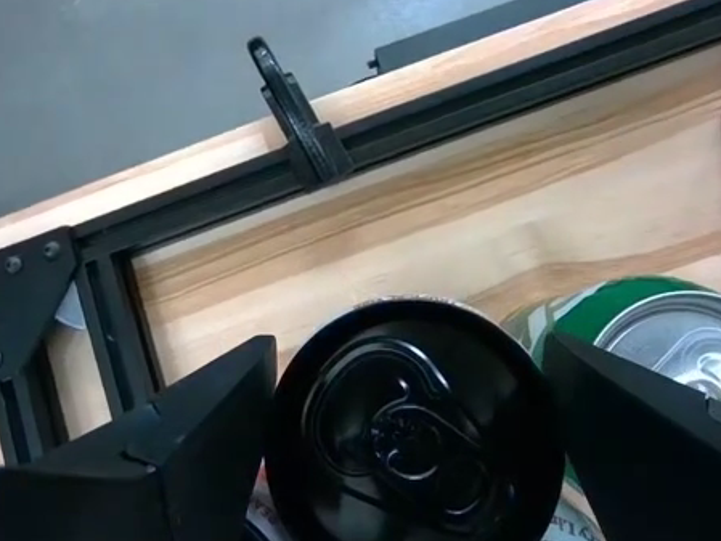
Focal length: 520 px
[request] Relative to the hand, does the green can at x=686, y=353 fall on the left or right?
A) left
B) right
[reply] B
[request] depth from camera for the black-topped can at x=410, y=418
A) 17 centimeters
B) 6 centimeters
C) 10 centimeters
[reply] C
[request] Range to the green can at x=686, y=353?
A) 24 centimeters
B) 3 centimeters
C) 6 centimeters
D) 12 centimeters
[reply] D
